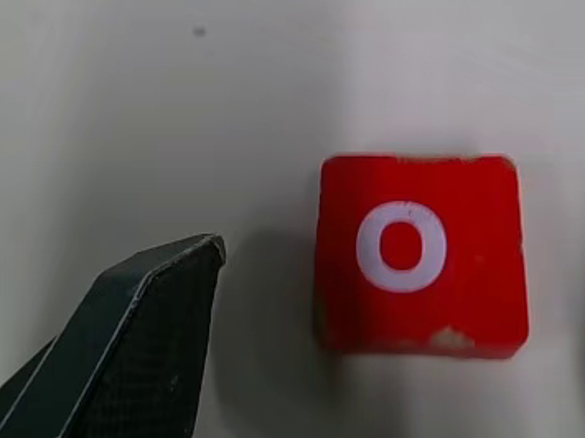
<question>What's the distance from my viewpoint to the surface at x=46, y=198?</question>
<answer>Around 13.3 centimetres.</answer>
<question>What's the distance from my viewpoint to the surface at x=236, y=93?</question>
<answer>Around 13.9 centimetres.</answer>
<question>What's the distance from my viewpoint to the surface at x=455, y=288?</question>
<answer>Around 9.8 centimetres.</answer>
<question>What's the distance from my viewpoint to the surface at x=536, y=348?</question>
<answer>Around 11.1 centimetres.</answer>
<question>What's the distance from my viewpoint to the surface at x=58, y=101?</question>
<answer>Around 14.2 centimetres.</answer>
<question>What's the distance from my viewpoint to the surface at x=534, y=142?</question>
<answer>Around 12.2 centimetres.</answer>
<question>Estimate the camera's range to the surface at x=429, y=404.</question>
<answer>Around 11.0 centimetres.</answer>
